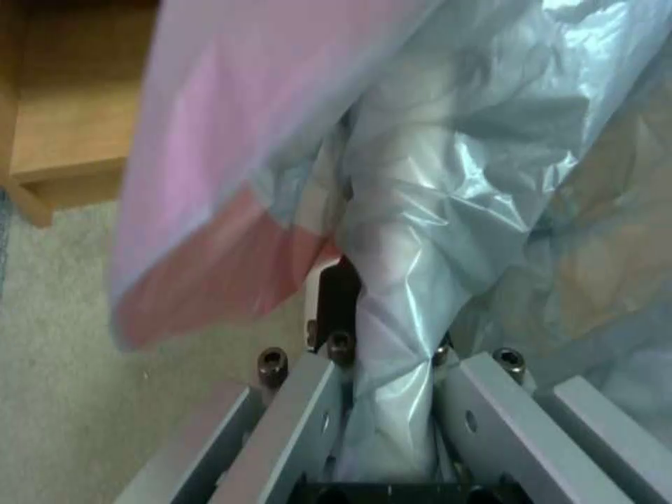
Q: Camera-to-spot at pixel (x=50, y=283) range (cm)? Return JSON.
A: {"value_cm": 38.3}
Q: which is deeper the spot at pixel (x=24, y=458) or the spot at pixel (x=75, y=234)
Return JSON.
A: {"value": "spot at pixel (x=75, y=234)"}
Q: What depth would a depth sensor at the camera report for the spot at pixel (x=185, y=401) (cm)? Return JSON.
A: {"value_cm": 35.1}
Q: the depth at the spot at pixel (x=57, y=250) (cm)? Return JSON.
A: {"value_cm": 39.7}
